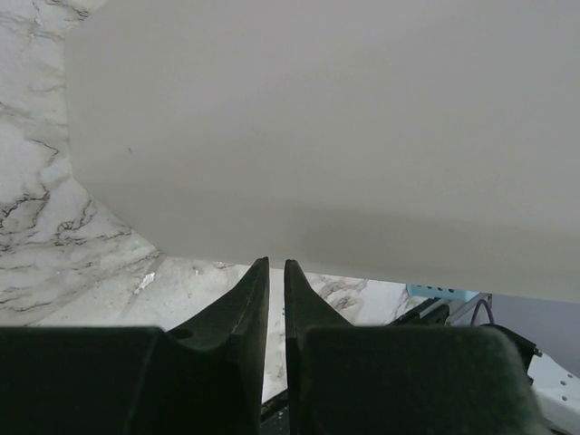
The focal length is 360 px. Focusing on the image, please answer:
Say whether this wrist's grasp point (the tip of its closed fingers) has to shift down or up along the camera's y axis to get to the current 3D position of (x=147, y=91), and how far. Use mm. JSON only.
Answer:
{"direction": "up", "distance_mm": 75}

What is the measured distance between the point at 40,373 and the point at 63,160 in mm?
235

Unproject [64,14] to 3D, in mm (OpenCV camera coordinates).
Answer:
(-142, -130, 219)

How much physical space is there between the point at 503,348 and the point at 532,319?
846mm

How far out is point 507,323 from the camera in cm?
75.0

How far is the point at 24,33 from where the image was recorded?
20.7cm

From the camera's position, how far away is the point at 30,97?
210mm

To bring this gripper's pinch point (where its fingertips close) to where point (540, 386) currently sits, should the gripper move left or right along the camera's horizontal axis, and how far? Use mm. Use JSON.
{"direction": "right", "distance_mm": 306}

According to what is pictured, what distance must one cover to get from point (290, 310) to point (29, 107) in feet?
0.71

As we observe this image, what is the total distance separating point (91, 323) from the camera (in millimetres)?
241

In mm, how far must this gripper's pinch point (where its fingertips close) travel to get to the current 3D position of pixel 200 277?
165

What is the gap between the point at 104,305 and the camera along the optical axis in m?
0.25

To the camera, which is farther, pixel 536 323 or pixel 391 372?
pixel 536 323

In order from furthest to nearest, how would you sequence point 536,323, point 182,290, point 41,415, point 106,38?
point 536,323, point 182,290, point 106,38, point 41,415

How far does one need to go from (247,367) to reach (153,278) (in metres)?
0.21

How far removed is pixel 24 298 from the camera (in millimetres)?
214

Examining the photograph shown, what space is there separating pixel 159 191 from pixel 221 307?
0.11 meters

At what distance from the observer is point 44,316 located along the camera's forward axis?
0.728ft

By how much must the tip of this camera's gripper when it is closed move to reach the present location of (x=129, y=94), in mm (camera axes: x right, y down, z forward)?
(-69, -78, 14)

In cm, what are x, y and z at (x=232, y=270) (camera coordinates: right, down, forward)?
(-5.4, 4.3, 31.7)

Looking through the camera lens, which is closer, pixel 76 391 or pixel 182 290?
pixel 76 391

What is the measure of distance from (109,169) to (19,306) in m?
0.10

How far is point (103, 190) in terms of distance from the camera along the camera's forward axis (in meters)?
0.22

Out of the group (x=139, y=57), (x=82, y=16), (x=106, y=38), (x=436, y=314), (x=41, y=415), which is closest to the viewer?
(x=41, y=415)

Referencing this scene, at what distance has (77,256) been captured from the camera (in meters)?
0.23

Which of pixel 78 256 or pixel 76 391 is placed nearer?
pixel 76 391

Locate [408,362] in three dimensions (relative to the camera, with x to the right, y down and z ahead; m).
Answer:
(0.010, 0.013, 0.032)
